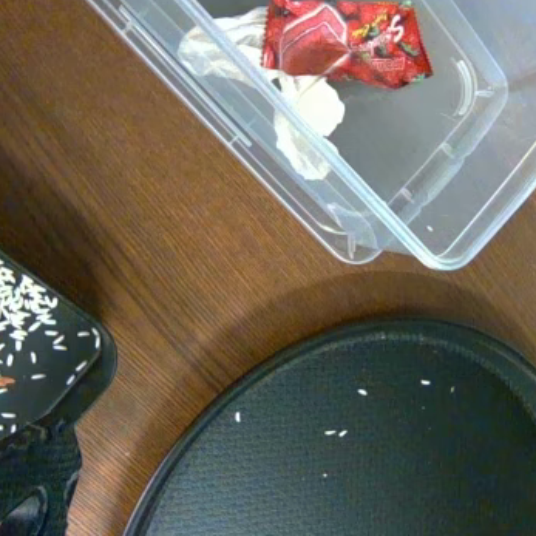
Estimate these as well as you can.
### Which way should you move, and how far in each direction, so you point directly at the red wrapper (centimetres)? No need to be exact.
1 cm to the right and 6 cm up

### Quick check: fingertips to the red wrapper, along the approach axis, how far (centimetres)? No need to be exact.
26 cm

